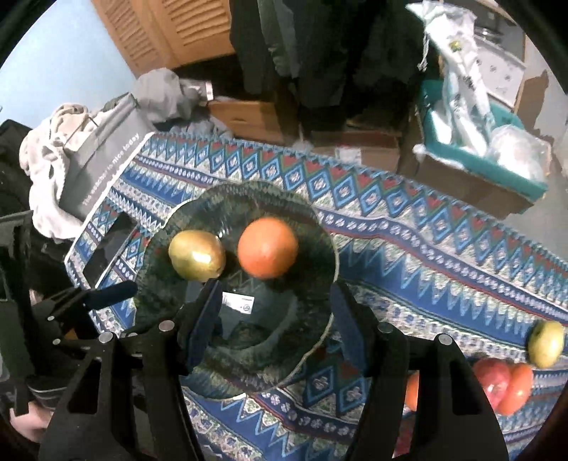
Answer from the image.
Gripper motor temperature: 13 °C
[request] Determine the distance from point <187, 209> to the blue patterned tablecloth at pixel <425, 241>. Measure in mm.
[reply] 299
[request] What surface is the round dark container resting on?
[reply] It is resting on a table covered with a blue patterned cloth.
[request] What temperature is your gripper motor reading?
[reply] My gripper motor is reading 13 °C.
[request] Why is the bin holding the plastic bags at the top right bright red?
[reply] It isn't red; it's teal.
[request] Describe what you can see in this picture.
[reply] My gripper is held over a round, dark container with a yellowish fruit and an orange one inside, with more produce to the right and clothes, boxes and a teal bin in the background.
